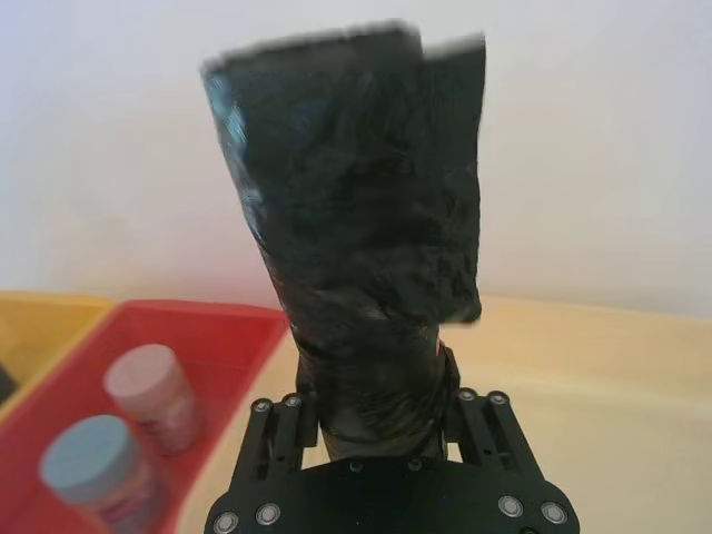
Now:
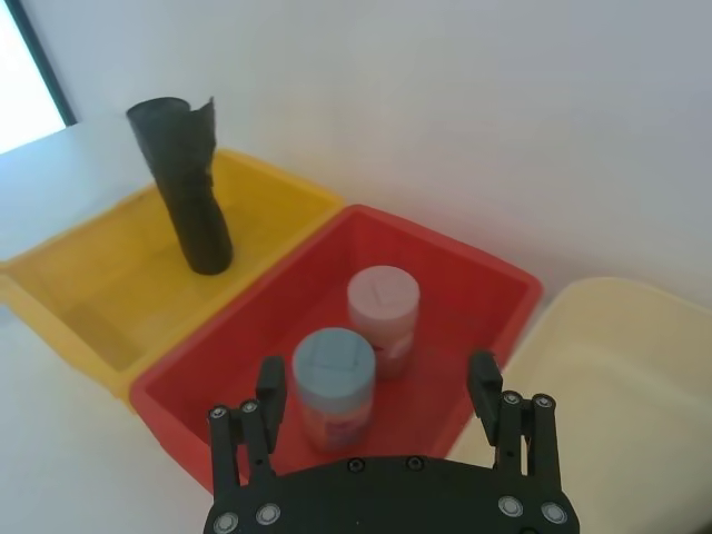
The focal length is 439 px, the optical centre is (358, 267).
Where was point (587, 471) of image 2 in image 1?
hidden
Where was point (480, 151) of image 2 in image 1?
hidden
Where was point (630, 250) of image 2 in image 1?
hidden
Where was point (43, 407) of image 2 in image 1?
out of view
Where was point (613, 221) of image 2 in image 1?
hidden
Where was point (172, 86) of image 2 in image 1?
out of view
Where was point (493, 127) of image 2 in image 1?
hidden
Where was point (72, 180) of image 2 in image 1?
out of view
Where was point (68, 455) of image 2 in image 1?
out of view
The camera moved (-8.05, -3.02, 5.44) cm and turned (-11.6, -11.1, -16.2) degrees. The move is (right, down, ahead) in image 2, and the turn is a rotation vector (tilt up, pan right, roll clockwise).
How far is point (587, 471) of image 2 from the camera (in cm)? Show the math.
Same point in image 1: hidden, so can't triangulate
Depth ≈ 30.4 cm
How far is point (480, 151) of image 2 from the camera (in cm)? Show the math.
Same point in image 1: hidden, so can't triangulate
Depth ≈ 39.3 cm
